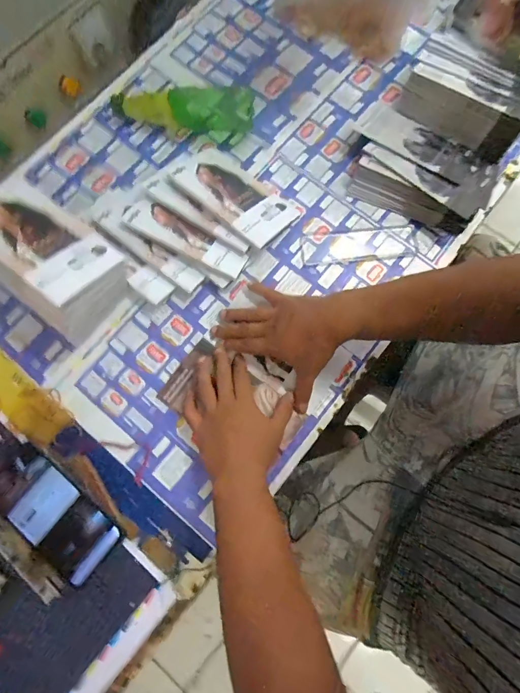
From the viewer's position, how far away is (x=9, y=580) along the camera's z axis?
16.81 inches

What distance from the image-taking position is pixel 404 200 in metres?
0.515

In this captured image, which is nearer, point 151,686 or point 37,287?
point 37,287

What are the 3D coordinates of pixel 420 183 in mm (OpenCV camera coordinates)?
(225, -230, 500)

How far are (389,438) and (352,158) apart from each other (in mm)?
416

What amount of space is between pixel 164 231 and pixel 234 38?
1.308 feet

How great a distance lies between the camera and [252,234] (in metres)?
0.490

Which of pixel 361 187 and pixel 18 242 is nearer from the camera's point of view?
pixel 18 242

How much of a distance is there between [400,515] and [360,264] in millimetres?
328

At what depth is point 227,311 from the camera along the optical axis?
0.486 m

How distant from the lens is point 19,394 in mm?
468

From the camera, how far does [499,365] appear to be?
45.3 centimetres

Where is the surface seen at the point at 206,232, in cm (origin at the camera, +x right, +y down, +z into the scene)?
(-7.4, -16.1, 49.8)

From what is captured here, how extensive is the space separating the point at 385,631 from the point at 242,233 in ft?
1.653

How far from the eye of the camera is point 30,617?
41.6 cm

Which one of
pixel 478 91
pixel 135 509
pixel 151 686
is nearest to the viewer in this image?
pixel 135 509

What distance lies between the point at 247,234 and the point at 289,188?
11.7 centimetres

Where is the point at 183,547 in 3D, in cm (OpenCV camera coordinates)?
(-9.3, 24.2, 42.8)

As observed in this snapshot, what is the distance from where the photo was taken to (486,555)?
1.112ft

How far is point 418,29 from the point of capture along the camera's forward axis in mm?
606

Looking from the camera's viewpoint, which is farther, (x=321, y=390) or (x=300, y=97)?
(x=300, y=97)

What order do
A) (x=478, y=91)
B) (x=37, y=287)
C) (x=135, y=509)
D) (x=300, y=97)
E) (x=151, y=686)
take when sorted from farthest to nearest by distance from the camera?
(x=151, y=686), (x=300, y=97), (x=478, y=91), (x=135, y=509), (x=37, y=287)

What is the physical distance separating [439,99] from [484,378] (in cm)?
41.0
